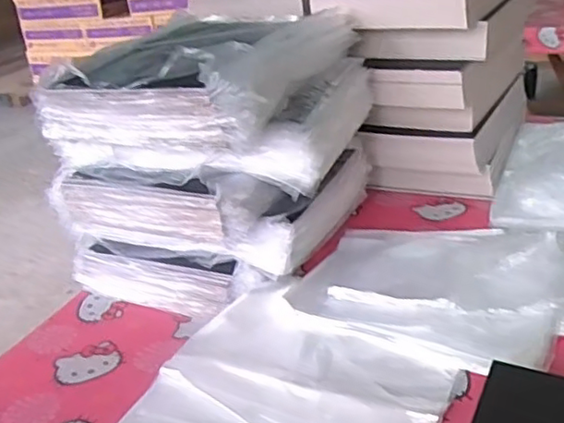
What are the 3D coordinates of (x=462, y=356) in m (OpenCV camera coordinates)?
(0.208, 0.167, 0.741)

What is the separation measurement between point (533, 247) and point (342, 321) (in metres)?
0.28

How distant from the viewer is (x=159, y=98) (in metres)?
0.75

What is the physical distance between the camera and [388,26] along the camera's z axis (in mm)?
1028

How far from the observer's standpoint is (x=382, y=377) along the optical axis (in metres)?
0.73

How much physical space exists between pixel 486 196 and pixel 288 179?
0.46 m

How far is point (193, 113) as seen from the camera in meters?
0.74

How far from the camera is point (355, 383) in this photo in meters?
0.72

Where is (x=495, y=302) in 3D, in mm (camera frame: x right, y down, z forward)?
(262, 112, 789)

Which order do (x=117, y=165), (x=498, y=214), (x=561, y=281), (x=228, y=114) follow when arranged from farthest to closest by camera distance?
1. (x=498, y=214)
2. (x=117, y=165)
3. (x=561, y=281)
4. (x=228, y=114)

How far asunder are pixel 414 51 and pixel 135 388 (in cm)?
65.8

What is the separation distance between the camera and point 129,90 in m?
0.75

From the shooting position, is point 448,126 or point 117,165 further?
point 448,126

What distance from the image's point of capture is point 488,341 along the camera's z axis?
0.75 meters

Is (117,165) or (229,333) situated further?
(117,165)

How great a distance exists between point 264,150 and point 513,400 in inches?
15.75

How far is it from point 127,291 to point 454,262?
0.48 metres

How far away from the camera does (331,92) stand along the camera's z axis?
35.57 inches

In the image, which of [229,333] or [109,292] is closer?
[229,333]

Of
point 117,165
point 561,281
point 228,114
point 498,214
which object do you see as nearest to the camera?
point 228,114

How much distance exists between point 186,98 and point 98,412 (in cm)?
38.0

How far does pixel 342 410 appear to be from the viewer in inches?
26.58

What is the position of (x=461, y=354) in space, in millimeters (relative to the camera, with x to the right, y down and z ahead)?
(207, 165, 743)
